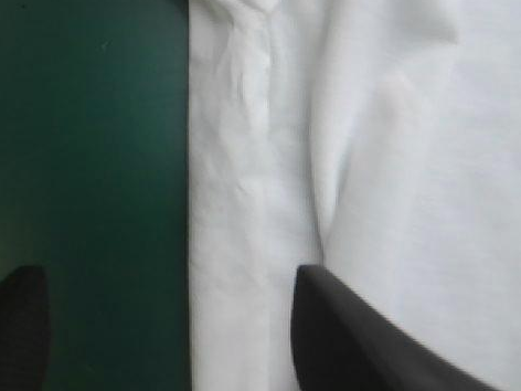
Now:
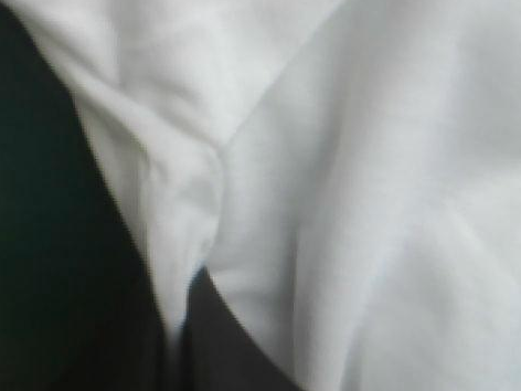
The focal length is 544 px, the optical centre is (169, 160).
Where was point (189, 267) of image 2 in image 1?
[250, 95]
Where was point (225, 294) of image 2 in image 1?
[269, 125]
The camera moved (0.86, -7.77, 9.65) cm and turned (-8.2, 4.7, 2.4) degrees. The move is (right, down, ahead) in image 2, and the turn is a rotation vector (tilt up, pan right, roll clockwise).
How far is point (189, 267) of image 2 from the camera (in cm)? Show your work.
In image 1: (250, 95)
Lens distortion: small
Without the rotation = (250, 95) rotated by (8.2, -4.7, -2.4) degrees = (202, 13)
Shift in y = 13 - 267 = -254 px
Pixels from centre = 13 - 160 = -147 px
Depth = (focal length × move down - pixels from centre × move ahead) / shift = (544 × (-7.77) - (-147) × 9.65) / (-254) = (-4226.88 - (-1418.55)) / (-254) = -2808.33 / (-254) = 11.1 cm
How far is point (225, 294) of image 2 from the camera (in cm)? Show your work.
In image 1: (269, 125)
Lens distortion: small
Without the rotation = (269, 125) rotated by (8.2, -4.7, -2.4) degrees = (222, 43)
Shift in y = 43 - 294 = -251 px
Pixels from centre = 43 - 160 = -117 px
Depth = (focal length × move down - pixels from centre × move ahead) / shift = (544 × (-7.77) - (-117) × 9.65) / (-251) = (-4226.88 - (-1129.05)) / (-251) = -3097.83 / (-251) = 12.3 cm
